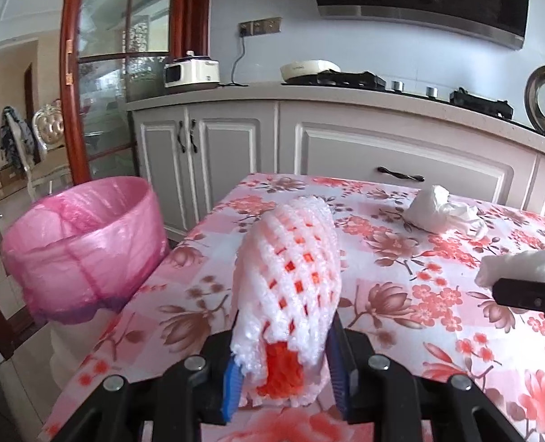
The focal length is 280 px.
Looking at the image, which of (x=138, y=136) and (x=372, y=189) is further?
(x=138, y=136)

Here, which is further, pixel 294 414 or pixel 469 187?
pixel 469 187

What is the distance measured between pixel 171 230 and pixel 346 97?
1.029 meters

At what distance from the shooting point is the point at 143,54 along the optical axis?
3.977ft

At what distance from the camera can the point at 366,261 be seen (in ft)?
1.035

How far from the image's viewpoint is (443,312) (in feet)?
0.756

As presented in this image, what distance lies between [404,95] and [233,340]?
0.713 meters

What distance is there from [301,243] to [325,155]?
0.703 meters

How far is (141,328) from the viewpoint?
22.6cm

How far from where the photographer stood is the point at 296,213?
122 mm

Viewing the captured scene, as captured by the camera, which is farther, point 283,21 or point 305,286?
point 283,21

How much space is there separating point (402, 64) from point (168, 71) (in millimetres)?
1081

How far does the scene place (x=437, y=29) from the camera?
0.826 metres

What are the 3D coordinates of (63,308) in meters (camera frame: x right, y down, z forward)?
(-0.236, 0.090, 0.232)

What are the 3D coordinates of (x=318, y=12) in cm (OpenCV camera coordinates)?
(20.0, -102.3, 105.4)

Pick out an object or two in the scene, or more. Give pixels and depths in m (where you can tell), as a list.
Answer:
- white foam fruit net (289, 276)
- table (446, 339): 0.200 m
- pink-lined trash bin (87, 244): 0.232 m

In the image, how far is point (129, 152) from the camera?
1.352 metres

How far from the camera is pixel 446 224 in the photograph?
33.9cm
